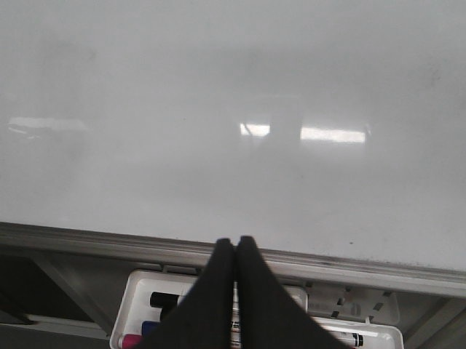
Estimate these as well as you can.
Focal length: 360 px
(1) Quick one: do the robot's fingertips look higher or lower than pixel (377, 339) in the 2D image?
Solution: Higher
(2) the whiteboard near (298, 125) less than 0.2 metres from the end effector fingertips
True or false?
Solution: True
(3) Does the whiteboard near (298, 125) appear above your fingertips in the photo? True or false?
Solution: True
